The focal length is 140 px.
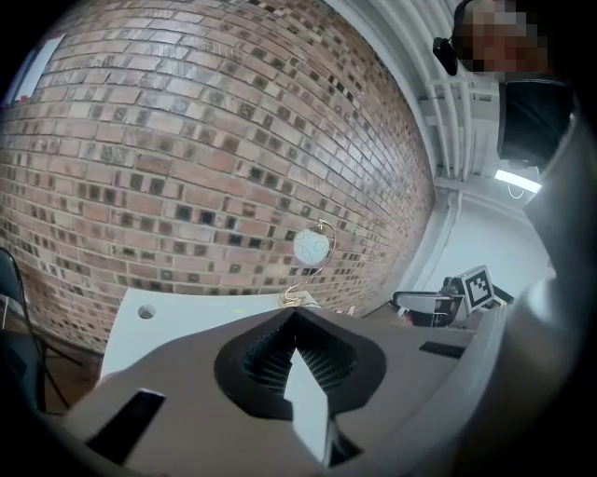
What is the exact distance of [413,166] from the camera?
1060 millimetres

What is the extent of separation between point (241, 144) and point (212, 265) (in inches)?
17.24

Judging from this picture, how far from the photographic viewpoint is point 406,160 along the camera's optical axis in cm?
94.0

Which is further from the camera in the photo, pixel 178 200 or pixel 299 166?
pixel 299 166

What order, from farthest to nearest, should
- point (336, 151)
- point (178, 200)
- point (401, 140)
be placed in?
point (401, 140) → point (336, 151) → point (178, 200)

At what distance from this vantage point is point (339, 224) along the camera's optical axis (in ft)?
2.450

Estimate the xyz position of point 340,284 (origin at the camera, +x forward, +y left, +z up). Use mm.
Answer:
(1017, -350, -378)

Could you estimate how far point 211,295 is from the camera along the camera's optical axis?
474 millimetres

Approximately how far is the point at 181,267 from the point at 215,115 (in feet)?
1.708

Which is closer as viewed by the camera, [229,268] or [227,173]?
[227,173]

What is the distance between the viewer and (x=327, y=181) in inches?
23.75

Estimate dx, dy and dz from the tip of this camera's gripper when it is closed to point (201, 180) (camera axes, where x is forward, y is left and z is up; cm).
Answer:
(25.7, 29.2, 22.2)

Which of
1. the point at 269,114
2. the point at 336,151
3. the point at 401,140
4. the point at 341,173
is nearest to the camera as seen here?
the point at 269,114

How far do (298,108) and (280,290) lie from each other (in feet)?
2.681

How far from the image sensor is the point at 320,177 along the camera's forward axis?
577 millimetres

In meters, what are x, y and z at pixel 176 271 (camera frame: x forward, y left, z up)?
(0.413, 0.429, -0.131)

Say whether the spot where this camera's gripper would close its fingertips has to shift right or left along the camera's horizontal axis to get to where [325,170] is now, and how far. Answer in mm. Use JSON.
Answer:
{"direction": "right", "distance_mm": 122}

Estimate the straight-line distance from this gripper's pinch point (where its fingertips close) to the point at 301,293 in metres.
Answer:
0.685

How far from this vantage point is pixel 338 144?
55.8 cm

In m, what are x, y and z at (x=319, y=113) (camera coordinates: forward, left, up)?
(0.459, -0.098, 0.498)

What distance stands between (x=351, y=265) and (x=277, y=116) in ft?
3.249

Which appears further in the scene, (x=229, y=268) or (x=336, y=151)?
(x=336, y=151)

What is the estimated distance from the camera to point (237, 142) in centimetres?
37.5

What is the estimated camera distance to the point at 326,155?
1.807 ft

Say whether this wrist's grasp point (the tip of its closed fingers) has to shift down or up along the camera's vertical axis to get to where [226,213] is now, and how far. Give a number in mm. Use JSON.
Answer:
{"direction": "up", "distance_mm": 127}

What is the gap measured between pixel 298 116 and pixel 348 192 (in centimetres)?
43.3

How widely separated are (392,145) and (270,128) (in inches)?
34.87
